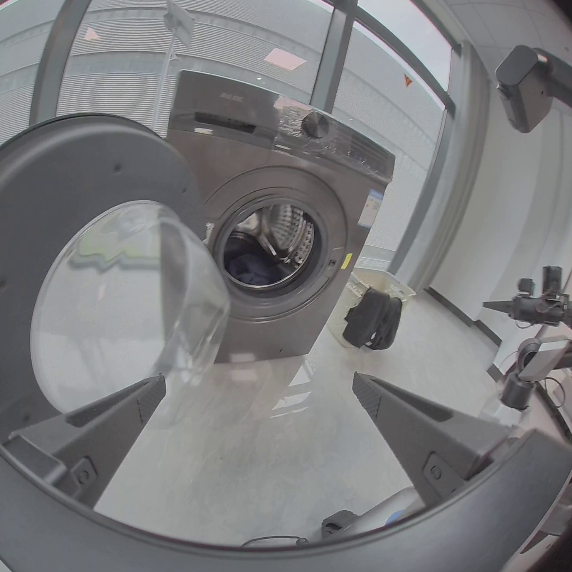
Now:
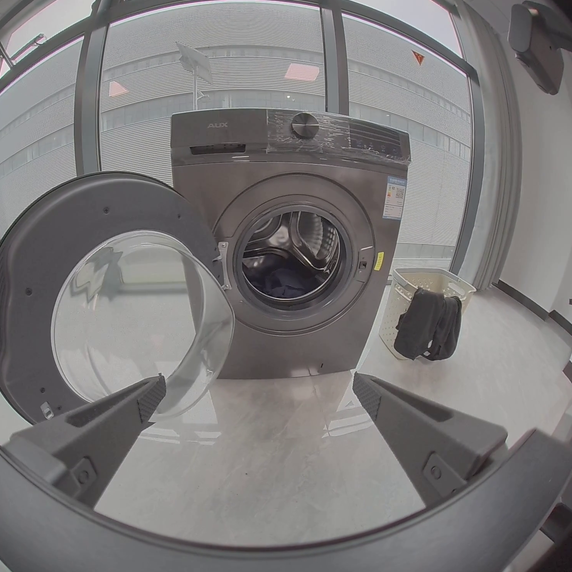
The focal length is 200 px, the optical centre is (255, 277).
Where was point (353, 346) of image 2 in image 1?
[310, 334]
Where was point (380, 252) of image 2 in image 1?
[349, 254]
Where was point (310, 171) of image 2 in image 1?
[309, 169]
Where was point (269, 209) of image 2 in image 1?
[262, 197]
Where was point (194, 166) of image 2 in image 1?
[197, 135]
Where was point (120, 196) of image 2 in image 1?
[137, 153]
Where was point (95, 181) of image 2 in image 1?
[111, 126]
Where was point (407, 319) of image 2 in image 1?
[357, 313]
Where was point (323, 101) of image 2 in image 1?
[306, 97]
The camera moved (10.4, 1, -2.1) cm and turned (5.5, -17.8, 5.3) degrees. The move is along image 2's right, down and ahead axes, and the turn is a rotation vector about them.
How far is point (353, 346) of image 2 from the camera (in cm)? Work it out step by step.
Same point in image 1: (310, 334)
Lens distortion: too large to triangulate
Estimated depth: about 64.6 cm
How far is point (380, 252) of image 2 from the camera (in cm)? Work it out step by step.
Same point in image 1: (349, 254)
Lens distortion: too large to triangulate
Estimated depth: about 49.6 cm
